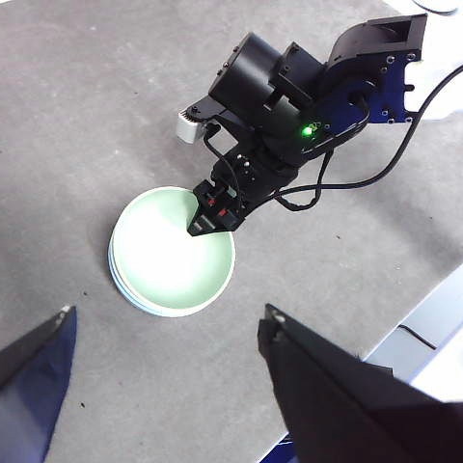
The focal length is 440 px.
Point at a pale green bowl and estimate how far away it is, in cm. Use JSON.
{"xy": [176, 272], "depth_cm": 51.5}
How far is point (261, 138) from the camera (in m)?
0.402
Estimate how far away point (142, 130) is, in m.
0.663
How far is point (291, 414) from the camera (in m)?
0.108
